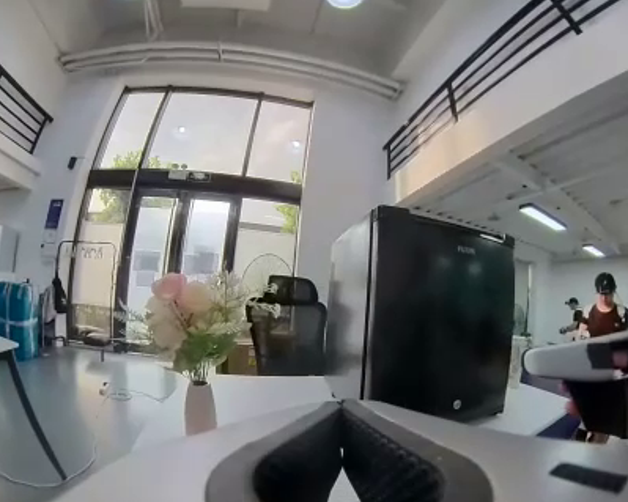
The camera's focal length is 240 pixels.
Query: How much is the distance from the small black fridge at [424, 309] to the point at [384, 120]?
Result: Roughly 15.6 feet.
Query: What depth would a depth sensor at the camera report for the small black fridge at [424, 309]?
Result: Roughly 1.4 feet.
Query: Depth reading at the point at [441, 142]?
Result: Roughly 7.8 feet.
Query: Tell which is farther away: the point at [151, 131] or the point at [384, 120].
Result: The point at [384, 120].
